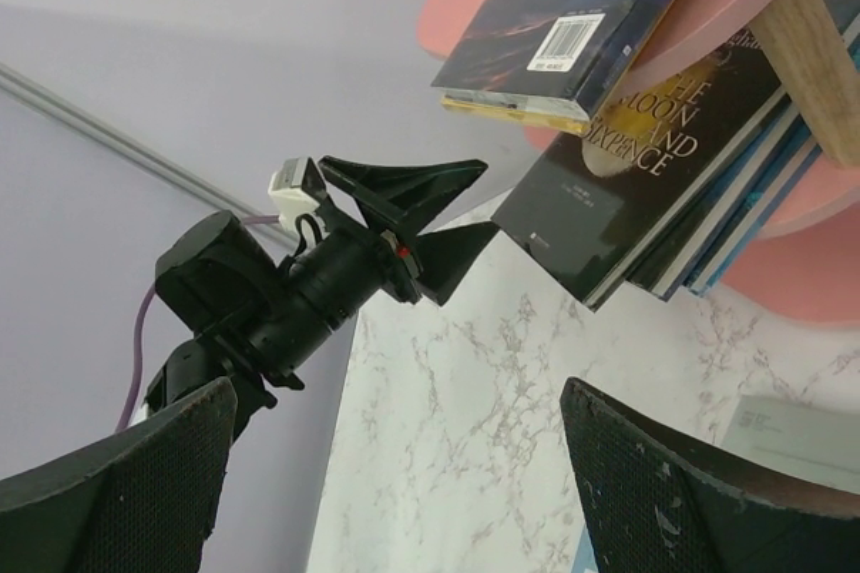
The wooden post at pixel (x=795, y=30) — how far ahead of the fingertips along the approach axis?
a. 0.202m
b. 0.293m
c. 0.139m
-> a
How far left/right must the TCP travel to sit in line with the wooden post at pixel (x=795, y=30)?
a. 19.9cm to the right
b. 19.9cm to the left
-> a
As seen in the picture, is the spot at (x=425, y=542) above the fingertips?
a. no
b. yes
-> a
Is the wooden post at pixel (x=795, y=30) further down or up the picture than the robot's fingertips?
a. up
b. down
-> a
